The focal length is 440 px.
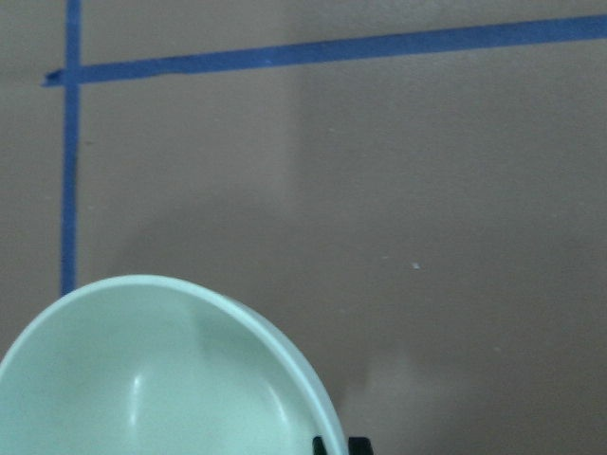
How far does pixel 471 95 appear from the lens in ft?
0.634

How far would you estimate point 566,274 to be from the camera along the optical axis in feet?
0.598

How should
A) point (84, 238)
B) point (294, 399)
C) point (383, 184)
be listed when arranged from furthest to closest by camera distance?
point (84, 238), point (383, 184), point (294, 399)

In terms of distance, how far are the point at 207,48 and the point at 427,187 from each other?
130mm

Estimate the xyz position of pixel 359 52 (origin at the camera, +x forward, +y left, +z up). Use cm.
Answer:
(20.5, -2.6, 8.1)

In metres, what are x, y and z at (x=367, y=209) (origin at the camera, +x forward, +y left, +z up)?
(0.201, -0.029, 0.007)

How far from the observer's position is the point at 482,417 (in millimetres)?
187

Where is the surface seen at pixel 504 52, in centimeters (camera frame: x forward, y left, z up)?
(19.1, -8.7, 7.6)

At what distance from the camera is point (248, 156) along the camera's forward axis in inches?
8.47

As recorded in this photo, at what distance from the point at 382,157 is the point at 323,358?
0.097 metres

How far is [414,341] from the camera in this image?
194mm

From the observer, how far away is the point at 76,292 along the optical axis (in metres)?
0.166

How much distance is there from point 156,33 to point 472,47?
0.518 ft

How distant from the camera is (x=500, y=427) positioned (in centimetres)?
18.5

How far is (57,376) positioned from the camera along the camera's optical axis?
17.8cm

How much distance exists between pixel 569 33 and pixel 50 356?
25.3 cm

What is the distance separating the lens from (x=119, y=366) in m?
0.187

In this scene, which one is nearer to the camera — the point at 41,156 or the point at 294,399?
the point at 294,399

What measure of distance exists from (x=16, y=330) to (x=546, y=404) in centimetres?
26.8

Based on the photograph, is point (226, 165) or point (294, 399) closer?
point (294, 399)

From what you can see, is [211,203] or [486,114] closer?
[486,114]

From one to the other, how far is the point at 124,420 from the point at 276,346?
8.7cm

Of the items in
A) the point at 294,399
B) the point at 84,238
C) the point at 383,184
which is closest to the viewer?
the point at 294,399
